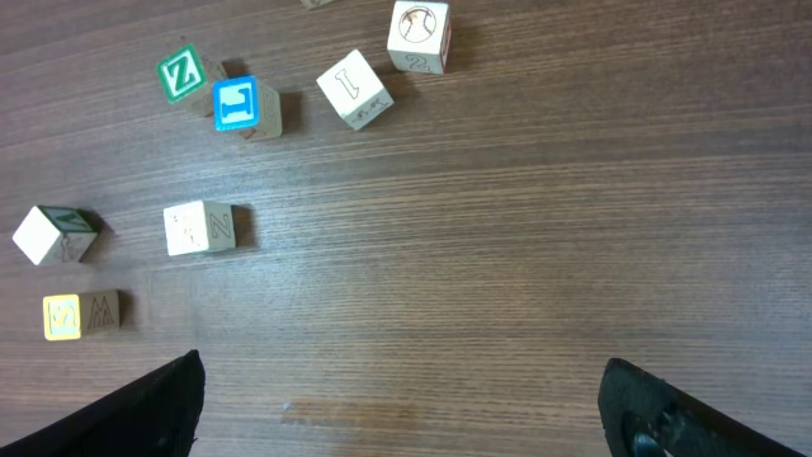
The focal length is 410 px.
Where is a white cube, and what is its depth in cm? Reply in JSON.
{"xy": [350, 84], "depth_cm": 23.3}
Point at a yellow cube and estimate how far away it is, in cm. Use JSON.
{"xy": [80, 315], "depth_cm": 26.8}
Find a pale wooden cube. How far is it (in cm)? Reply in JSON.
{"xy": [55, 235], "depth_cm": 27.4}
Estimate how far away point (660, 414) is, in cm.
7.3
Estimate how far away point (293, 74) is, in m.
0.274
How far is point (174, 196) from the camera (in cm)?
29.0
